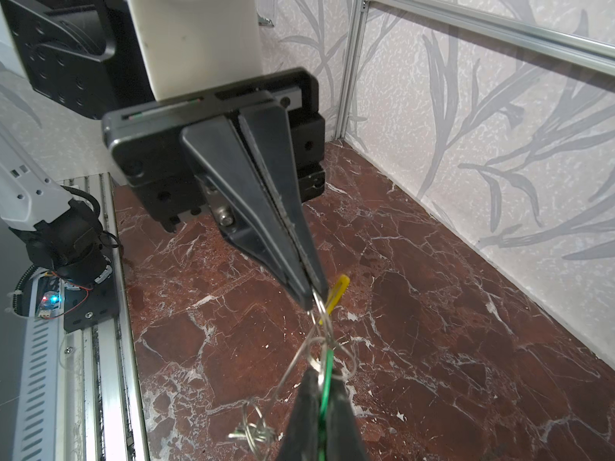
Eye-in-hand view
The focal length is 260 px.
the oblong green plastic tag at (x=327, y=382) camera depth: 3.2 in
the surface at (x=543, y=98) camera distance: 18.3 in
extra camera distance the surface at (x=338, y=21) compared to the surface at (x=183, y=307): 11.1 in
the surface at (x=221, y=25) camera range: 4.3 in
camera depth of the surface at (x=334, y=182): 29.7 in
